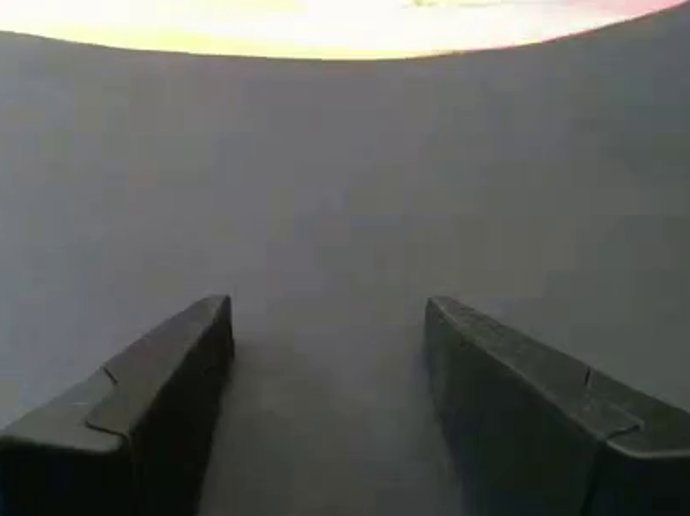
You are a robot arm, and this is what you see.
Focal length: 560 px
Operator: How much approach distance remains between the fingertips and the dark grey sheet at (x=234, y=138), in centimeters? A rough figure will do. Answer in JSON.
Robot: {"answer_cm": 5}
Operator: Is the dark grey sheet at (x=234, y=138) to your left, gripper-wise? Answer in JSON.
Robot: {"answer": true}
